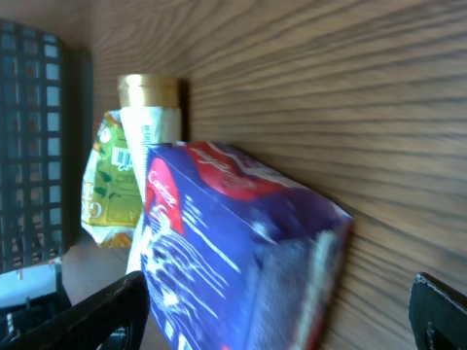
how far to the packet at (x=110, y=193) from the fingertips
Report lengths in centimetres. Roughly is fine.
27 cm.
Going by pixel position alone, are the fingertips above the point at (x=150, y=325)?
Yes.
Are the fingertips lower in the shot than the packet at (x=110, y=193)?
Yes.
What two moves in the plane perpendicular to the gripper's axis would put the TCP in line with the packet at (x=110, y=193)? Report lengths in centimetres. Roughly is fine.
Left by 16 cm; down by 7 cm.
